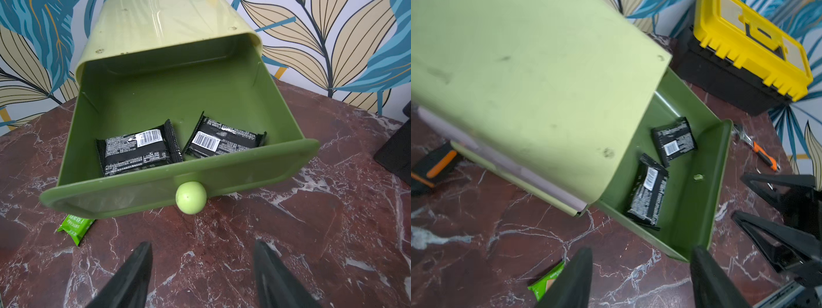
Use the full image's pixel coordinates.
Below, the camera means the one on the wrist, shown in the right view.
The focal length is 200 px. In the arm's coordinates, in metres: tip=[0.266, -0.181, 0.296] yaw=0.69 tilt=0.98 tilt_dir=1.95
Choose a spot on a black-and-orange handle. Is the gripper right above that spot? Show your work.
Black-and-orange handle: pixel (426, 168)
Where the gripper would land: (608, 250)
Error right in the image: about -0.207 m
Error up in the image: about 0.092 m
Image right, in the arm's axes = (cos(yaw), sin(yaw)) = (cos(0.69), sin(0.69)) = (0.771, 0.637)
Image up, in the arm's axes = (-sin(yaw), cos(yaw)) = (-0.637, 0.771)
Move = error right * image right + error up * image up = -0.207 * (0.771, 0.637) + 0.092 * (-0.637, 0.771) = (-0.218, -0.061) m
Goal = tip + move = (0.266, -0.181) + (-0.218, -0.061) = (0.048, -0.242) m
Distance to move = sqrt((-0.218)^2 + (-0.061)^2) = 0.226 m
Lined up (within 0.02 m)? 0.226 >= 0.02, so no
